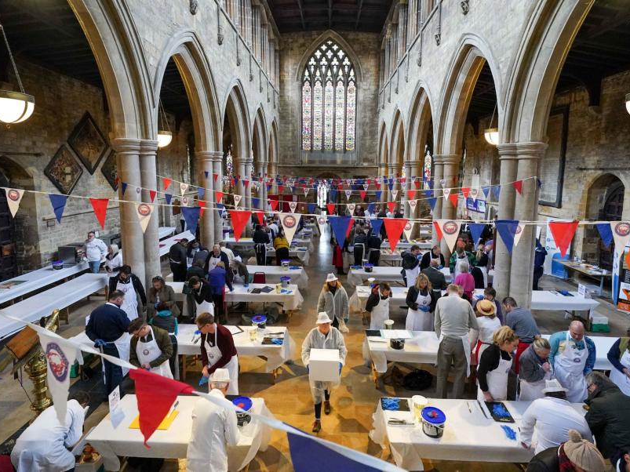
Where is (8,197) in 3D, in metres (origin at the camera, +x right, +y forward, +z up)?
(-3.90, 5.49, 0.49)

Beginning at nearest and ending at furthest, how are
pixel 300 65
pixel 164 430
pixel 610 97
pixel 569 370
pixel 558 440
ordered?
1. pixel 558 440
2. pixel 164 430
3. pixel 569 370
4. pixel 610 97
5. pixel 300 65

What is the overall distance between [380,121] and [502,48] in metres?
17.3

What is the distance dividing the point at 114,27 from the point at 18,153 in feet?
16.7

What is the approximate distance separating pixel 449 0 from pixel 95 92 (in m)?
11.1

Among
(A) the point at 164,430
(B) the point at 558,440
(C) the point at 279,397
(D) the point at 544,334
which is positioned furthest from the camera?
(D) the point at 544,334

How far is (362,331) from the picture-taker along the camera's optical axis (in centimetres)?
803

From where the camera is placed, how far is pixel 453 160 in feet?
38.8

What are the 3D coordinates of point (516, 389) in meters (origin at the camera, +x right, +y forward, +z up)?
(2.23, 4.55, -1.70)

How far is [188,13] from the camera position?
996 cm

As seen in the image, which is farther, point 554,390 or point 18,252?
point 18,252

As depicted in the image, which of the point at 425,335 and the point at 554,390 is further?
the point at 425,335

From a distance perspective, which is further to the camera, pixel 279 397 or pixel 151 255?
pixel 151 255

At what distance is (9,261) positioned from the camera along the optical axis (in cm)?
1064

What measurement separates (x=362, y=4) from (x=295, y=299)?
63.1 feet

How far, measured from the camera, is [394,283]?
34.5 feet

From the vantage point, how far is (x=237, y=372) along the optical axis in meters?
5.01

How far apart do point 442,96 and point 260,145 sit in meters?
11.4

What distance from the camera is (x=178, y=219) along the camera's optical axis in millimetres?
20271

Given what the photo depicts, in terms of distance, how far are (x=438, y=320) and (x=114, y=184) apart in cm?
1300

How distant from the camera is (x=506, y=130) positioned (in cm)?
760

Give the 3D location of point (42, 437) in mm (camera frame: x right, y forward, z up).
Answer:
(-2141, 3385, -1592)

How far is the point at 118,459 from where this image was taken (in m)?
3.74
